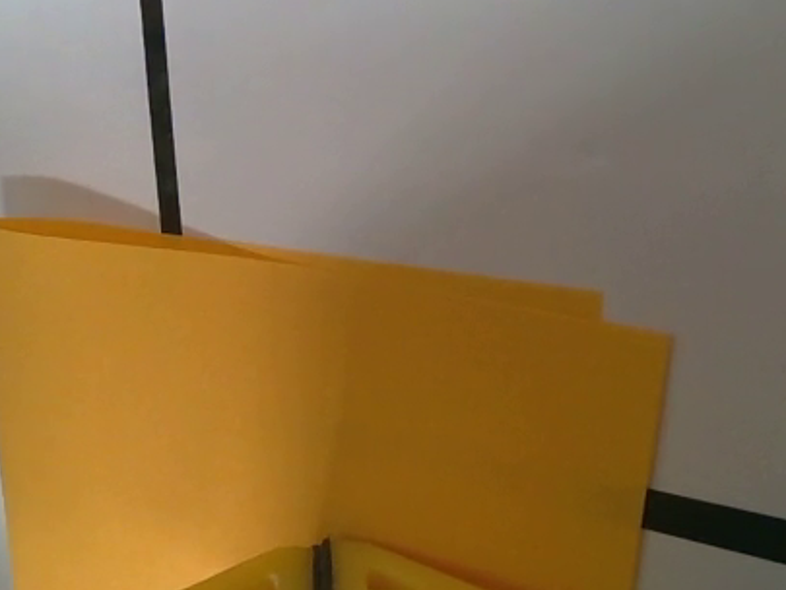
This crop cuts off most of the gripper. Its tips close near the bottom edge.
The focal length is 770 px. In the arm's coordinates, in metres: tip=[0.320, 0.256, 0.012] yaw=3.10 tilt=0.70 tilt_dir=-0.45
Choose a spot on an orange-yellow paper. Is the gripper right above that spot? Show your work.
Orange-yellow paper: at (212, 402)
Where the gripper would land: (335, 578)
Error right in the image ≈ -0.016 m
Error up in the image ≈ 0.021 m
Image right, in the arm's axes = (cos(yaw), sin(yaw)) = (cos(3.10), sin(3.10)) = (-0.999, 0.042)
Image up, in the arm's axes = (-sin(yaw), cos(yaw)) = (-0.042, -0.999)
Move = error right × image right + error up × image up = -0.016 × (-0.999, 0.042) + 0.021 × (-0.042, -0.999) = (0.015, -0.022) m
Target = tip + move = (0.320, 0.256) + (0.015, -0.022) = (0.335, 0.234) m
Distance to move = √(0.015² + (-0.022)²) = 0.027 m
Lined up (within 0.02 m)? 0.027 ≥ 0.02, so no
